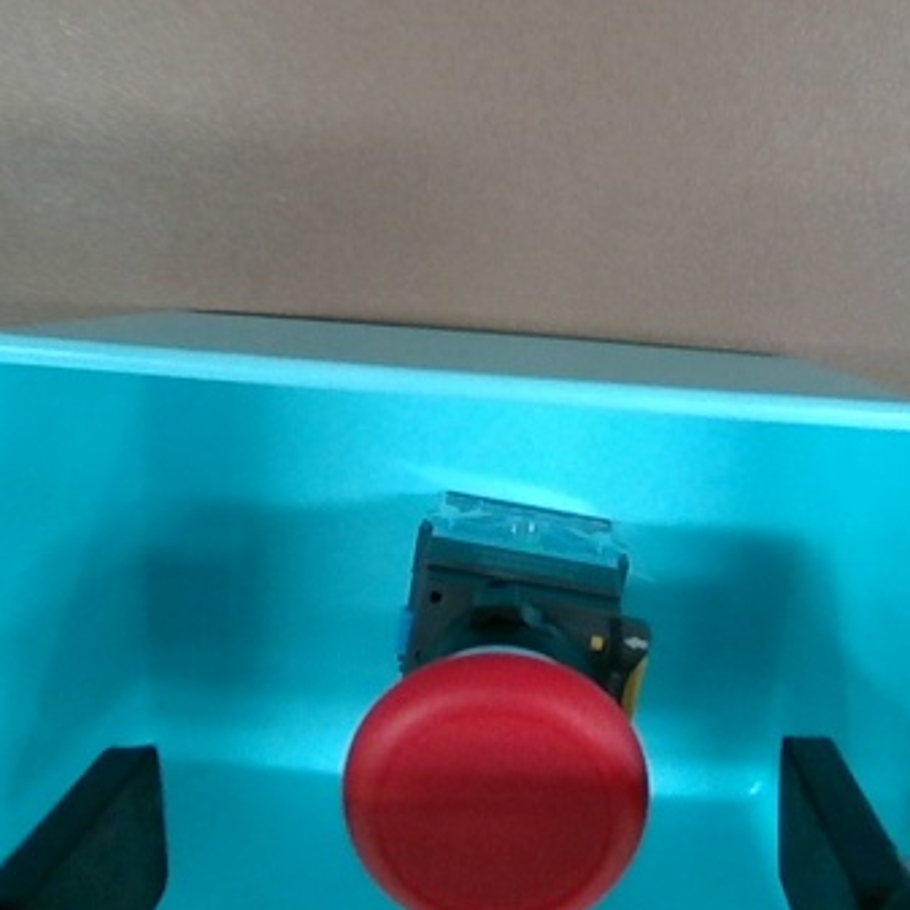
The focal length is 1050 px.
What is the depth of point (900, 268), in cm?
19.1
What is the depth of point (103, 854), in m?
0.13
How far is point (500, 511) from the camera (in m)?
0.19
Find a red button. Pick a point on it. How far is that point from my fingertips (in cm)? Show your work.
Where the fingertips would meet: at (477, 766), depth ≈ 16.4 cm
Red button: at (495, 779), depth ≈ 12.4 cm
Ahead = object depth − fingertip depth = 12.4 − 16.4 = -4.0 cm
Right of the fingertips ≈ 0.5 cm
Down from the fingertips ≈ -1.4 cm
Straight-line distance = √(ahead² + right² + down²) = √((-4.0)² + 0.5² + (-1.4)²) = 4.3 cm
